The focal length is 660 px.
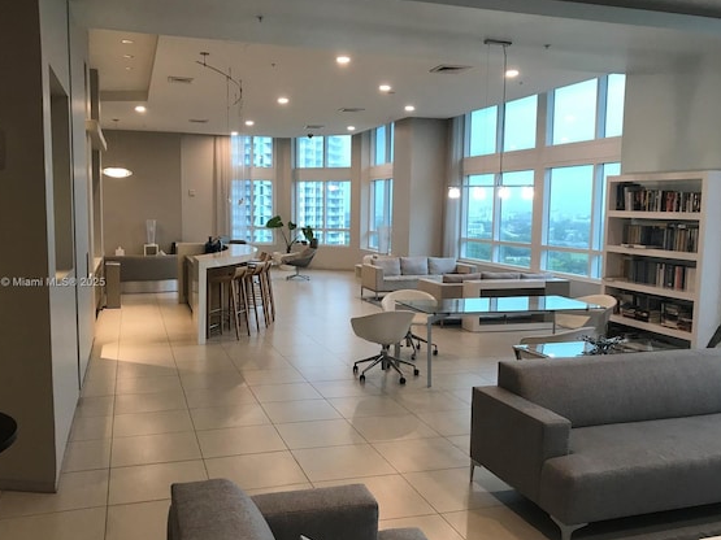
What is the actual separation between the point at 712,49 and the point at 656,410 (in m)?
4.06

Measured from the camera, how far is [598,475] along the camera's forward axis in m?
3.12

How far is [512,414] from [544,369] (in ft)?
1.29

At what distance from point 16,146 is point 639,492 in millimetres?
3728

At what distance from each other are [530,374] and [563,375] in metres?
0.20

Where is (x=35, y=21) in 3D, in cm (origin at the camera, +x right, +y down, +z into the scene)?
(-176, -135, 361)

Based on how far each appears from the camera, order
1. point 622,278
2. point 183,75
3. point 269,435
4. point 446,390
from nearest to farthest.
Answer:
1. point 269,435
2. point 446,390
3. point 622,278
4. point 183,75

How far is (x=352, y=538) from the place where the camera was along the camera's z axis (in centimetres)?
228

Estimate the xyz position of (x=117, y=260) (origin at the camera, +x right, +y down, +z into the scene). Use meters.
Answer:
(-4.38, -0.17, 11.89)

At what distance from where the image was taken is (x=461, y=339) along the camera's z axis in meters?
8.53

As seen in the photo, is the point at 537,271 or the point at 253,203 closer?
the point at 537,271

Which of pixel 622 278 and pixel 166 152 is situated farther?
pixel 166 152

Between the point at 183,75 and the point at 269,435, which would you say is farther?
the point at 183,75

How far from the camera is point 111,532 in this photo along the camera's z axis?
10.8 ft

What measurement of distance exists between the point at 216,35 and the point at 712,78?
4662 mm

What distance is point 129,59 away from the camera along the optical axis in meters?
9.20

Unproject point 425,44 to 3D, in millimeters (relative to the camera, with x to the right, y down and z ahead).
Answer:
(609, -2115, 6260)

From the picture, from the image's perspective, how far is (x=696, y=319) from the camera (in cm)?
617

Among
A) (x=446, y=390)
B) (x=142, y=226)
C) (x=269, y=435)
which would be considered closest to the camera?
(x=269, y=435)

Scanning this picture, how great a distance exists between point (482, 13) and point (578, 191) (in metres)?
5.40

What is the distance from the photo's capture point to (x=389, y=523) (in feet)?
11.2

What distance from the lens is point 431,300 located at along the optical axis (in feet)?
21.8

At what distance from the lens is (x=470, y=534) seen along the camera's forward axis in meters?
3.34
